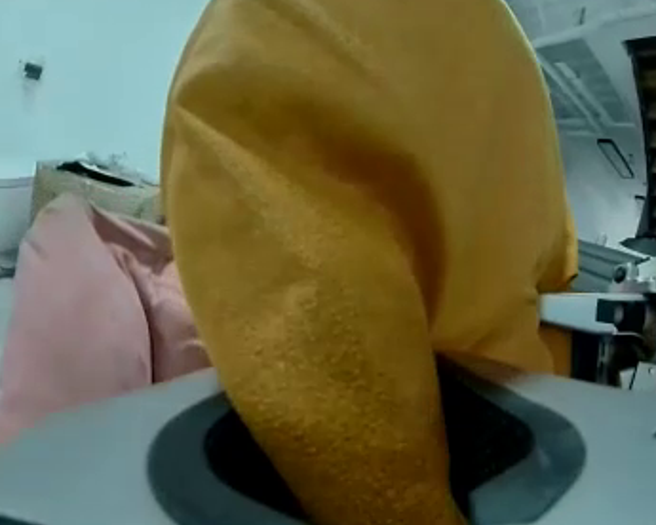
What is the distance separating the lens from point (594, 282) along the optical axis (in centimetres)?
124.3

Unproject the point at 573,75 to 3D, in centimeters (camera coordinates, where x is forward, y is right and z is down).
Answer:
(164.4, 215.8, -158.3)

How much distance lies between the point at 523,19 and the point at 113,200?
313.4cm

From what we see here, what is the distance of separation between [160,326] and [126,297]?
0.044 m

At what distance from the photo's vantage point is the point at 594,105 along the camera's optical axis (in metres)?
1.891

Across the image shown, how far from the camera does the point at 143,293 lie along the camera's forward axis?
27.4cm

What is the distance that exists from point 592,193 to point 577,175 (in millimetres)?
402

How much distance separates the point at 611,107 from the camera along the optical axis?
1.860 meters

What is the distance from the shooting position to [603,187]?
2.948 meters

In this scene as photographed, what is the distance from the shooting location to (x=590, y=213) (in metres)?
3.043

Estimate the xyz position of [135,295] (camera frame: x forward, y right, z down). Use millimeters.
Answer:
(266, -190, 38)

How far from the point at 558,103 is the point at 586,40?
133.8cm

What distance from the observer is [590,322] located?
15.8 centimetres

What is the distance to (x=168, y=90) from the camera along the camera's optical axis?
5.307ft
